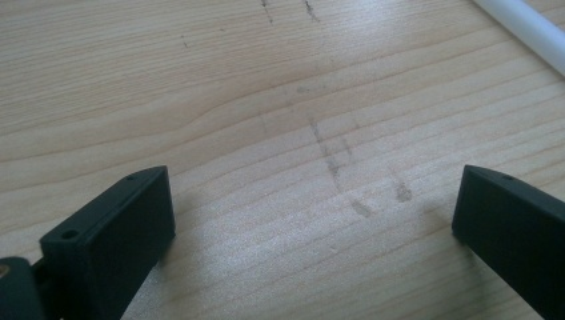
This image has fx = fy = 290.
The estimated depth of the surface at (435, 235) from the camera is 0.099 m.
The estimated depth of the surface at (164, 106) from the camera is 0.122 m.
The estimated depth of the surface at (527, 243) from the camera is 0.065 m.
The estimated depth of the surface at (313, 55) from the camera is 0.133 m.
